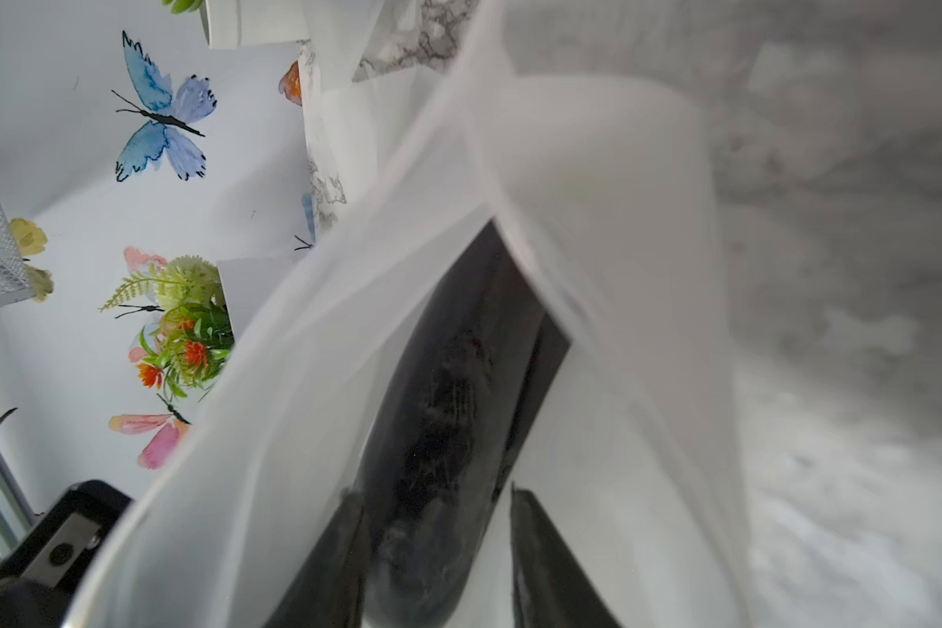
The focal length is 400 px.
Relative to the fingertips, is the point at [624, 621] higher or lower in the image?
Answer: The point at [624, 621] is lower in the image.
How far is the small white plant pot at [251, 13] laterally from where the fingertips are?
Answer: The left/right displacement of the small white plant pot at [251, 13] relative to the tool tip is 14.1cm to the left.
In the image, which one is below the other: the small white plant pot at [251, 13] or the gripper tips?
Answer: The gripper tips appear below the small white plant pot at [251, 13] in the image.
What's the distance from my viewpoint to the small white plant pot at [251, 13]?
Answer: From the lens, the small white plant pot at [251, 13] is about 31.3cm away.
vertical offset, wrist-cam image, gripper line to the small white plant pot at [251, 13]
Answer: According to the wrist camera, the small white plant pot at [251, 13] sits relative to the claw's center line at 12.9cm up.
